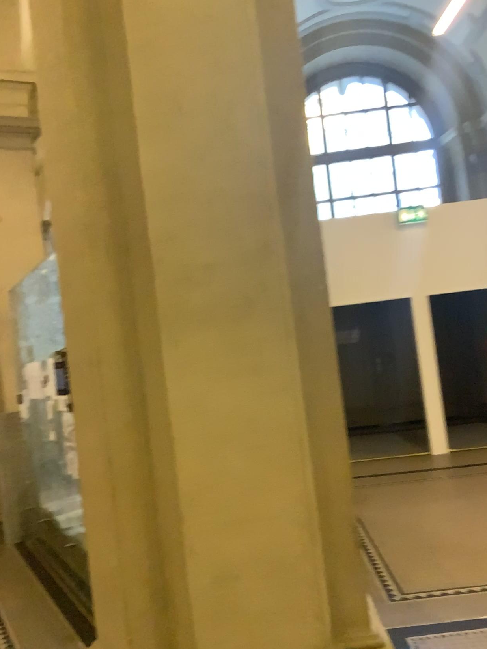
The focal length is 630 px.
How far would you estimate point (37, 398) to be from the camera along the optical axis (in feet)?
15.3

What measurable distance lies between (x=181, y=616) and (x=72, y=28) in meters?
2.49

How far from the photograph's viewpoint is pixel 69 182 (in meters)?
2.73

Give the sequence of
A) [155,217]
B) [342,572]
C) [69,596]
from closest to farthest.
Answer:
[155,217] → [342,572] → [69,596]

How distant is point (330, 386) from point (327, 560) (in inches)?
30.1

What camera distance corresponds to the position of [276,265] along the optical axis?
8.88 ft

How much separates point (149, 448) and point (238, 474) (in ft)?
1.27

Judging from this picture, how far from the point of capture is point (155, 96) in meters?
2.61

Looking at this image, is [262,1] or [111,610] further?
[262,1]

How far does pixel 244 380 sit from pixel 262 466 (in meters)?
0.36

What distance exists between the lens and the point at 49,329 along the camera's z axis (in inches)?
168

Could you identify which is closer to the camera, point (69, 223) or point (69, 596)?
point (69, 223)

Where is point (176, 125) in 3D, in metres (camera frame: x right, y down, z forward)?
(-0.28, -0.82, 2.62)

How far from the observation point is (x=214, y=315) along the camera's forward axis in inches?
103

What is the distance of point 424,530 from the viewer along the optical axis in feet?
15.9

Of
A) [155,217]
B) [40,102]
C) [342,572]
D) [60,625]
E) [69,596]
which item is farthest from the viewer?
[69,596]

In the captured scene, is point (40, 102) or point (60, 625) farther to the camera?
point (60, 625)

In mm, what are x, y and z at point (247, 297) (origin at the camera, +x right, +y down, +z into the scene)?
(16, -113, 2637)

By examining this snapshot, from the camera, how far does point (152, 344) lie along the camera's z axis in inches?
102

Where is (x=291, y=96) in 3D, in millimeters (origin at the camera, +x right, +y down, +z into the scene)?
(224, -1059, 2933)

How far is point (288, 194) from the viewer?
2844 millimetres

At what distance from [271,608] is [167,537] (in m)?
0.52

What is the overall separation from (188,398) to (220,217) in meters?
0.76
